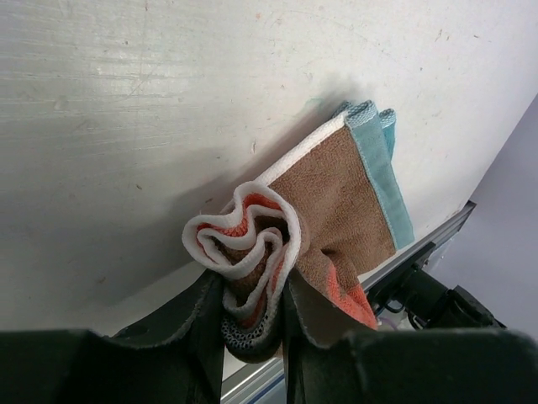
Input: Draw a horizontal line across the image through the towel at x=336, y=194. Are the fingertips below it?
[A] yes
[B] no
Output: A
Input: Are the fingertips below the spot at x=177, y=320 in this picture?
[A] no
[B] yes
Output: A
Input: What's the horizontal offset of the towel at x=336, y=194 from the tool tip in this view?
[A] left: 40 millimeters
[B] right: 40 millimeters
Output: B
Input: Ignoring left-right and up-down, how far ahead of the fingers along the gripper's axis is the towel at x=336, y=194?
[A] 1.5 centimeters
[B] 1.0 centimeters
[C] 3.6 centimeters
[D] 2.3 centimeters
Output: C
